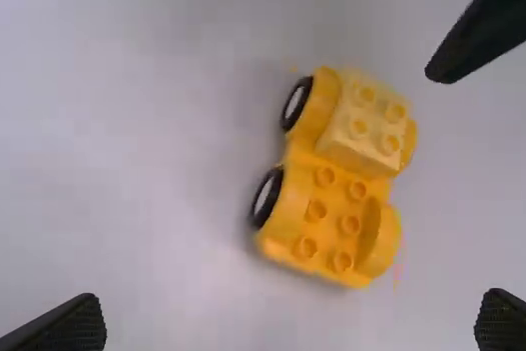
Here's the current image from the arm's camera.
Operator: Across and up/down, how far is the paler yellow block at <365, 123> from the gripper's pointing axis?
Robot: 3.0 cm right, then 2.1 cm up
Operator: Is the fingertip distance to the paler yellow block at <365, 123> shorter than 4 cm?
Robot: No
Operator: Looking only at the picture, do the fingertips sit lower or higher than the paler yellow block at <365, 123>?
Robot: Lower
